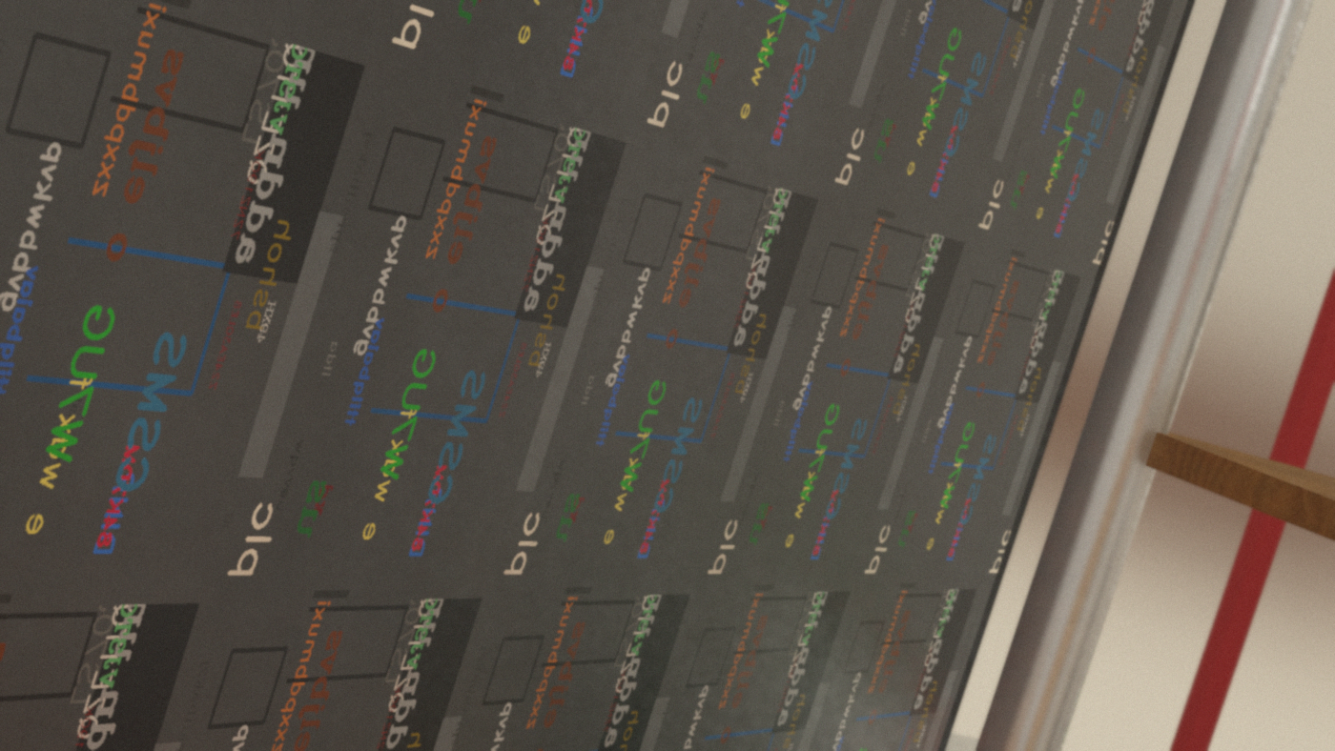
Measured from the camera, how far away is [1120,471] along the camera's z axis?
26.02 inches

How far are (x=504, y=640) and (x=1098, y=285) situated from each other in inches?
13.62

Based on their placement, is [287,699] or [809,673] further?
[809,673]

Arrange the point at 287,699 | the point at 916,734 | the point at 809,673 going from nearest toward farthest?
the point at 287,699 < the point at 809,673 < the point at 916,734

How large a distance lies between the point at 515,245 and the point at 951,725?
1.299 feet

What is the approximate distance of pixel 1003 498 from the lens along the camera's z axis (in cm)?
91.3

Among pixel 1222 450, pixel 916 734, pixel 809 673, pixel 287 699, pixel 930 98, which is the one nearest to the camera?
pixel 287 699

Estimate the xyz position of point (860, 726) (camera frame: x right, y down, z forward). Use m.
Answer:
(0.059, 0.108, 0.866)

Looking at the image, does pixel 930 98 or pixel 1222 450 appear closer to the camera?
pixel 1222 450

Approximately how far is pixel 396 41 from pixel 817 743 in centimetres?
36.4

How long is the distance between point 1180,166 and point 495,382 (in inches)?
6.83

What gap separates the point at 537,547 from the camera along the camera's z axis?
0.647 meters

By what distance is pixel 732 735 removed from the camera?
0.781 metres

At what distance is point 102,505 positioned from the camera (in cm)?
50.0

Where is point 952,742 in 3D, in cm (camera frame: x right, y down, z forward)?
(59.8, 77.2, 591.3)

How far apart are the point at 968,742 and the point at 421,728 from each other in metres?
5.435

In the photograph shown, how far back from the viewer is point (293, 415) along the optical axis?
544 millimetres

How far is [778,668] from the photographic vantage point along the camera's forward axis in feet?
2.607

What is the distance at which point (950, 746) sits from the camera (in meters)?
5.864

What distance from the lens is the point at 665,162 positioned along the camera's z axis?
0.641 metres

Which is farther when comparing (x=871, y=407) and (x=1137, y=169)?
(x=1137, y=169)

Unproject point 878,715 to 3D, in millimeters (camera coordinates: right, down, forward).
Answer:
(66, 106, 877)

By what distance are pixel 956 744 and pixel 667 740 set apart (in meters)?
5.244
